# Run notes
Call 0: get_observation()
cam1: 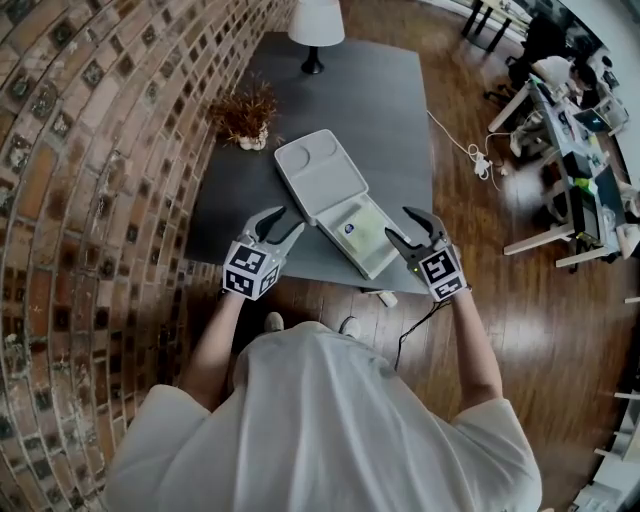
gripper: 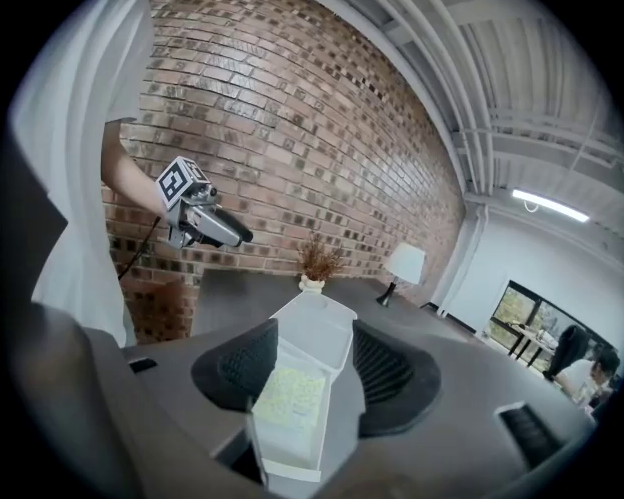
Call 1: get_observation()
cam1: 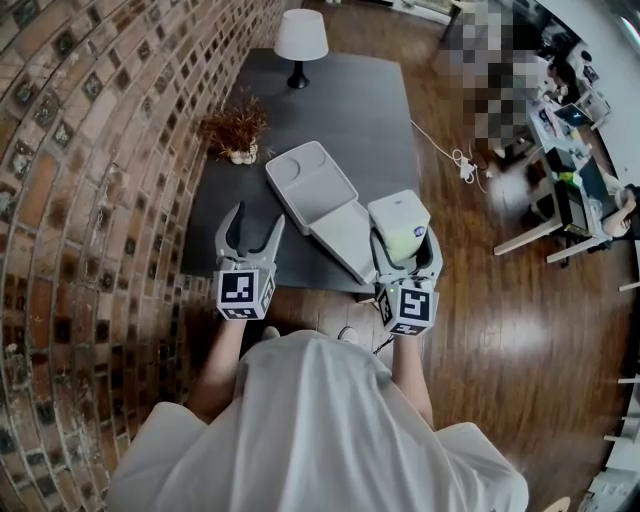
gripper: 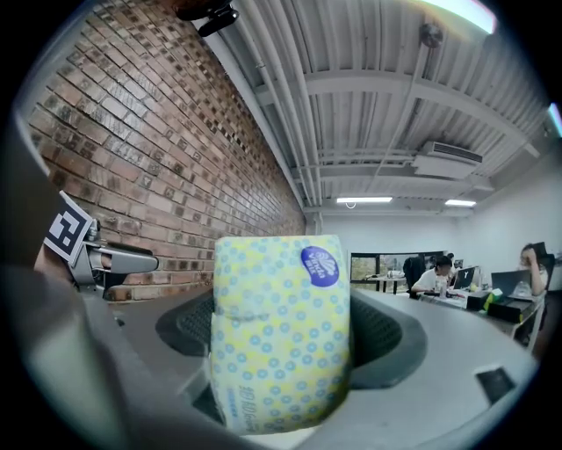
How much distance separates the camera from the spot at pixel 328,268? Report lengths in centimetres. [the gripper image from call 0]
Approximately 59.8cm.

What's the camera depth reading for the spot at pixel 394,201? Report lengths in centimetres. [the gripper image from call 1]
294.0cm from the camera.

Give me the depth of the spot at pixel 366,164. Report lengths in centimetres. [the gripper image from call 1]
It's 200.7cm away.

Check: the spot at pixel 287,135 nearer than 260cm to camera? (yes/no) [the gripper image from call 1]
yes

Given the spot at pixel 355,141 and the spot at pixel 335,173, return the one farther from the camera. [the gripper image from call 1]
The spot at pixel 335,173 is more distant.

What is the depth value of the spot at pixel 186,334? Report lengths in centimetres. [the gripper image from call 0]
Around 61.4cm.

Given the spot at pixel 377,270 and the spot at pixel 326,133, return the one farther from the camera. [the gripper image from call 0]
The spot at pixel 377,270 sits farther back.

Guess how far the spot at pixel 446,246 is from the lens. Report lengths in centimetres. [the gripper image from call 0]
It's roughly 219.3cm from the lens.

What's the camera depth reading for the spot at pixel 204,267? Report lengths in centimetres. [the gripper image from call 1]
Its depth is about 64.8cm.

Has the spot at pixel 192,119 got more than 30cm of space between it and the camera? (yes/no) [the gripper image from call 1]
yes

